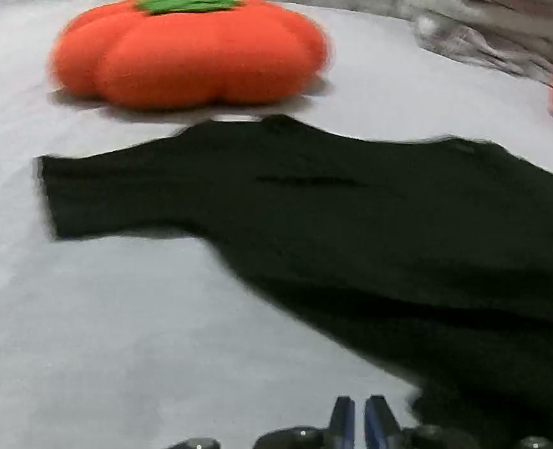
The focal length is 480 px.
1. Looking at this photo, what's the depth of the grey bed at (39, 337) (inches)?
9.8 in.
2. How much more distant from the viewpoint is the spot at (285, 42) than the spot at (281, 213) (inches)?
7.5 in.
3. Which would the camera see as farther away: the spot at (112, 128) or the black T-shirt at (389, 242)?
The spot at (112, 128).
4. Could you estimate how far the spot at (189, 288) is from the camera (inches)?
11.6 in.
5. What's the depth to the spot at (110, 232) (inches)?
13.2 in.
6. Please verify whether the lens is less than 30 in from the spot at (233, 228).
Yes.
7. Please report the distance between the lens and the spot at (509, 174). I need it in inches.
18.4 in.
